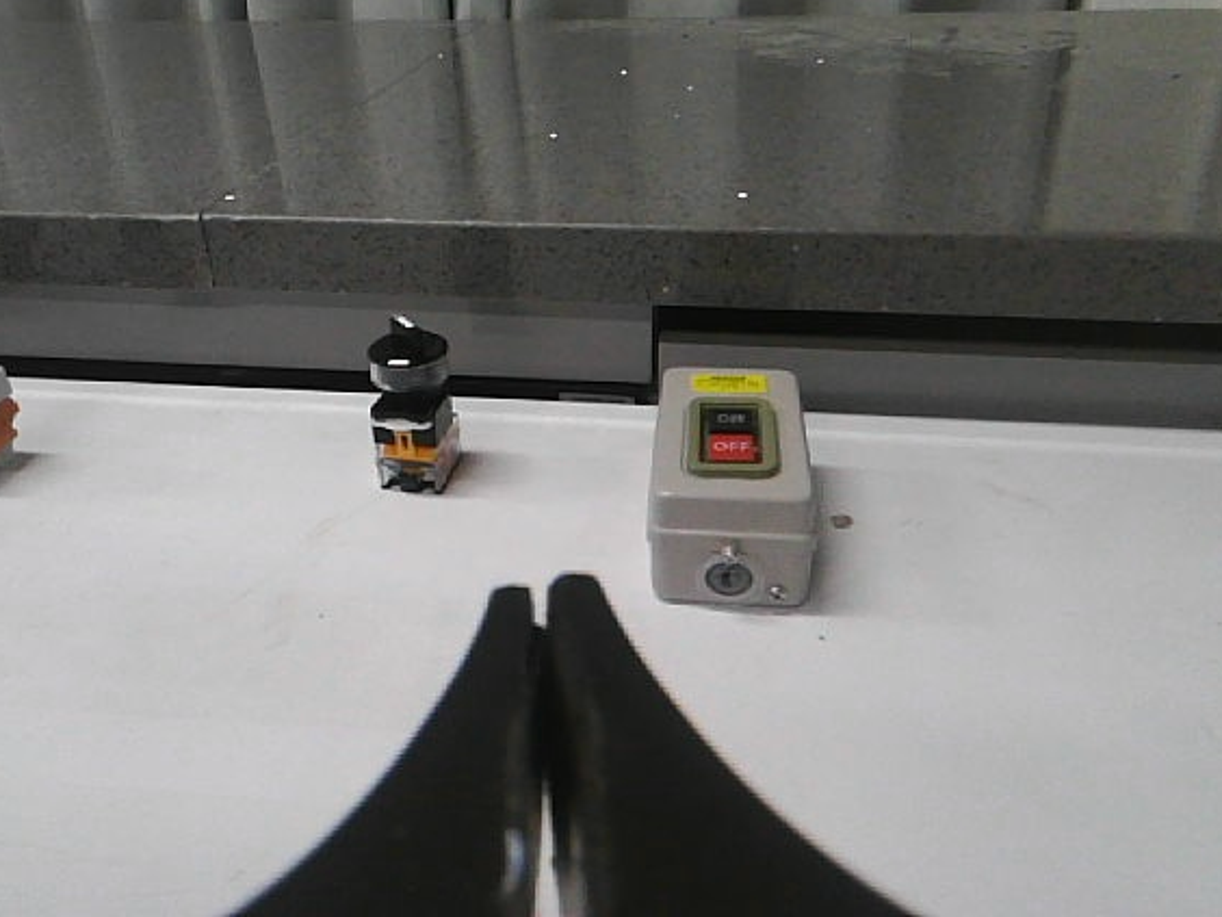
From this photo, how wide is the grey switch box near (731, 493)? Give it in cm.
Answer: 5.6
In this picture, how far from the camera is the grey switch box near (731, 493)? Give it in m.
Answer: 0.372
